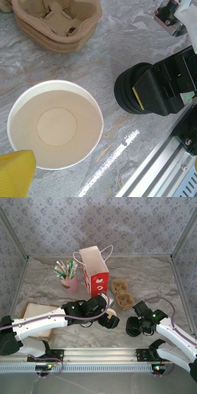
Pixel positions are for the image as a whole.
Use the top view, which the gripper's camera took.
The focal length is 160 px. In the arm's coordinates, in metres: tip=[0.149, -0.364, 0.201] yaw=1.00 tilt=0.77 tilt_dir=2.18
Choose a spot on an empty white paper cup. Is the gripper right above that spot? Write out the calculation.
Empty white paper cup: at (55, 123)
Going straight down, the gripper lands at: (88, 151)
Offset right in the image ≈ -0.034 m
Offset up in the image ≈ 0.036 m
Image right, in the arm's axes = (cos(yaw), sin(yaw)) = (cos(1.00), sin(1.00)) = (0.540, 0.841)
Image up, in the arm's axes = (-sin(yaw), cos(yaw)) = (-0.841, 0.540)
Move = offset right * image right + offset up * image up = -0.034 * (0.540, 0.841) + 0.036 * (-0.841, 0.540) = (-0.049, -0.009) m
Goal = tip + move = (0.149, -0.364) + (-0.049, -0.009) = (0.100, -0.373) m
Distance to move = sqrt((-0.049)^2 + (-0.009)^2) = 0.050 m
Lined up (within 0.02 m)? 0.050 >= 0.02, so no
